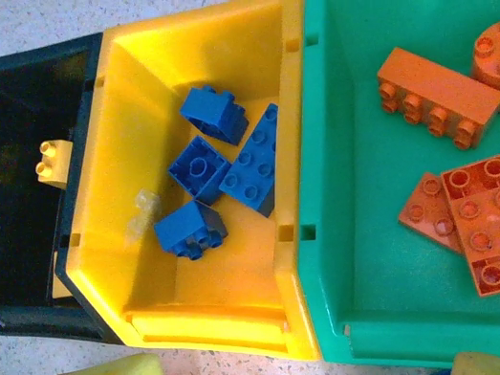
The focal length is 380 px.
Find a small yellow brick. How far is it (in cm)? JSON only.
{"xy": [50, 162], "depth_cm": 27.4}
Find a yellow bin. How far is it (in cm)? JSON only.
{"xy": [279, 124], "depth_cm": 16.6}
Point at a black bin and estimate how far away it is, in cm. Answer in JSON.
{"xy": [31, 105], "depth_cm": 27.8}
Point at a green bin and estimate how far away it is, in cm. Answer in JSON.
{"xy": [329, 210], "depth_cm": 16.2}
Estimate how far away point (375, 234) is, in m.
0.218
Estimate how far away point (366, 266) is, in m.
0.216
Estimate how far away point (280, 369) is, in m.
0.225
